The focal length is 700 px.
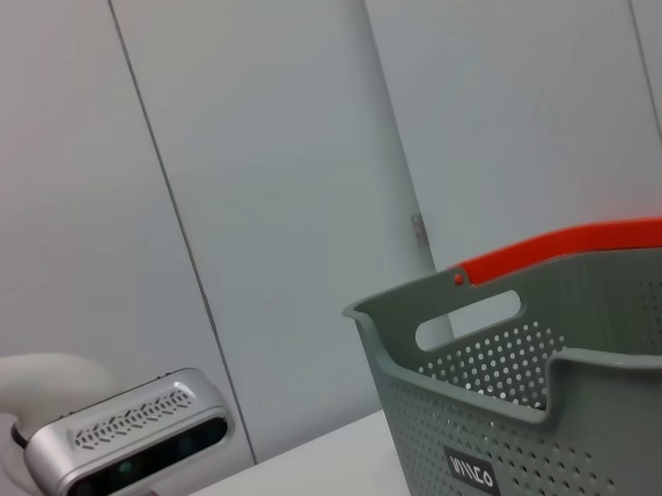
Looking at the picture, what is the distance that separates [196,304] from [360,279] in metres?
0.215

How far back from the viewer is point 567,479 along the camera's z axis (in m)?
0.344

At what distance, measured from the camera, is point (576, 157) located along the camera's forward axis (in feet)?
2.160

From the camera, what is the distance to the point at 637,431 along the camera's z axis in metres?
0.294

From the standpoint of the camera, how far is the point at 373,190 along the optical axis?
36.22 inches

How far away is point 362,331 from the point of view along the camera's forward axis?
1.715 ft

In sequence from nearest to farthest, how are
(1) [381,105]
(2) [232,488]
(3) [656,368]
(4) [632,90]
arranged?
(3) [656,368] → (4) [632,90] → (2) [232,488] → (1) [381,105]

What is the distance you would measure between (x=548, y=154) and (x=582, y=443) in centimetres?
42.2

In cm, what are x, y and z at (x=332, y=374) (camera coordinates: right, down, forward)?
(0.2, 16.4, 90.6)

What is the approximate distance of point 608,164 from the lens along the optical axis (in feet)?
2.059

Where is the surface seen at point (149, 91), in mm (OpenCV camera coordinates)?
(-210, -182, 825)

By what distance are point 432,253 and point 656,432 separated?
25.19 inches

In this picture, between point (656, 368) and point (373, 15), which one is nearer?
point (656, 368)

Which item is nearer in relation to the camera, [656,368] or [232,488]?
[656,368]

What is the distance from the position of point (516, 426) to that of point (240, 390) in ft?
1.805

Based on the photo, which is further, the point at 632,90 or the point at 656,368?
the point at 632,90

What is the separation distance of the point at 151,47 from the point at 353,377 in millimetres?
476

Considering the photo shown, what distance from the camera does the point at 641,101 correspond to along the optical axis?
22.77 inches

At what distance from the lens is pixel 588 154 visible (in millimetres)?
646

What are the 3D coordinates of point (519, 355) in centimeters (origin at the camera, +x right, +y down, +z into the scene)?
(17.2, 9.8, 63.8)

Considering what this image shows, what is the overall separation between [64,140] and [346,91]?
34.6cm

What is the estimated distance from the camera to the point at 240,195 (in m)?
0.863

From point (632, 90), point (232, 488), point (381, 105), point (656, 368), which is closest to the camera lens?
point (656, 368)
